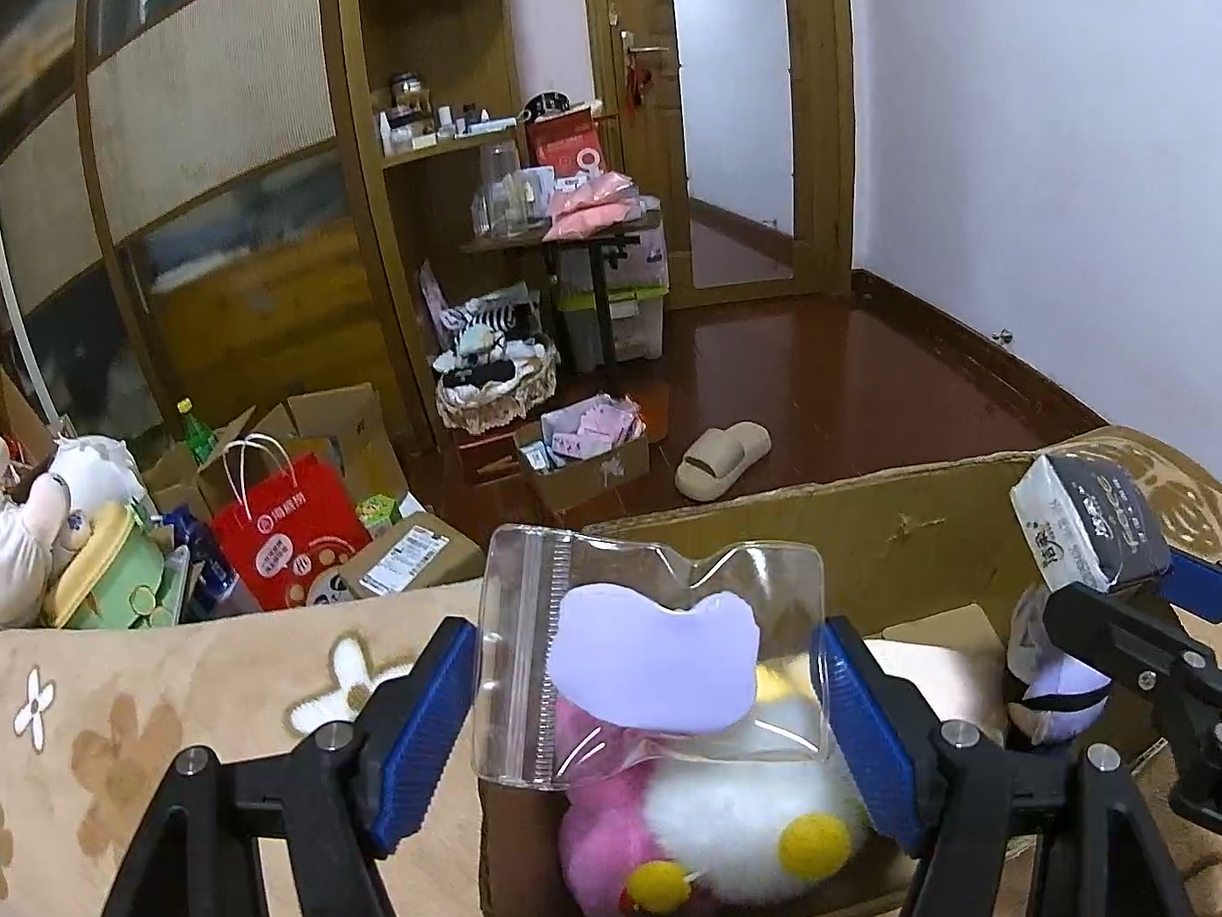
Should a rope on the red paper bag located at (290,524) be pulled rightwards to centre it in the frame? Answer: yes
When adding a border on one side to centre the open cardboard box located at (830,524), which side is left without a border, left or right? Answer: left
